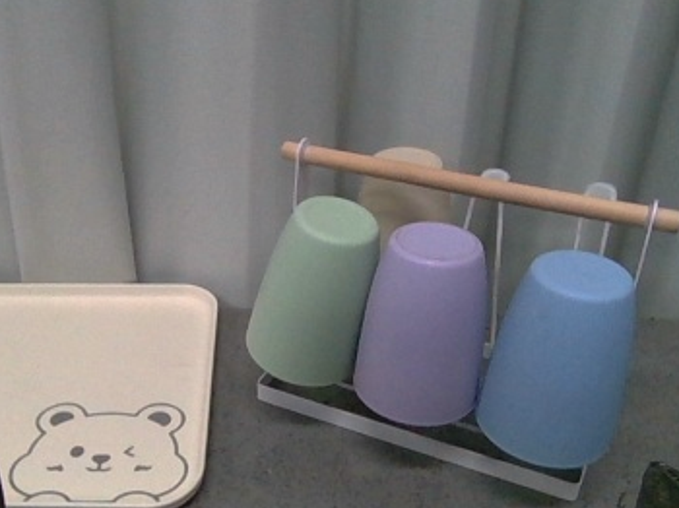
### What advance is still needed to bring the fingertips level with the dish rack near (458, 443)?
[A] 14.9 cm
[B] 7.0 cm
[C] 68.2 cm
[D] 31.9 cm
D

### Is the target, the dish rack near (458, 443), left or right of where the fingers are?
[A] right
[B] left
A

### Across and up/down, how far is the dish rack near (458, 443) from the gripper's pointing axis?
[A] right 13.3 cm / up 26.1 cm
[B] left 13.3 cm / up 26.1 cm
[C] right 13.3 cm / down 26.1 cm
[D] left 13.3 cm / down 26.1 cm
C

